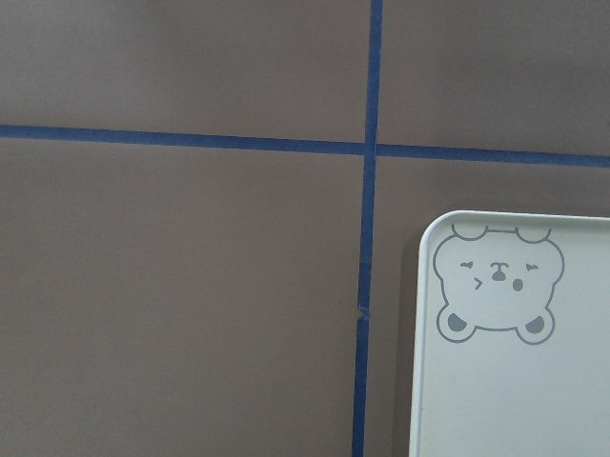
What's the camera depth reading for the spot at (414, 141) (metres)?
0.371 m
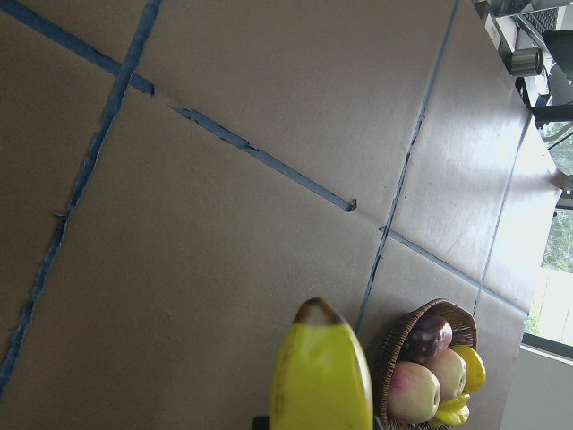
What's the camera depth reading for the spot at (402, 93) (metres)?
0.559 m
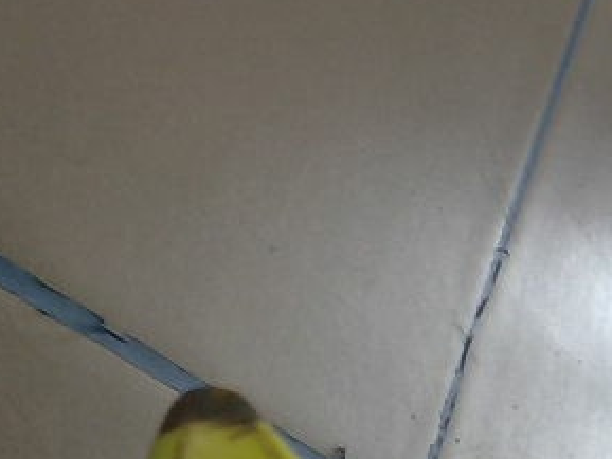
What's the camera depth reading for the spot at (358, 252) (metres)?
0.513 m
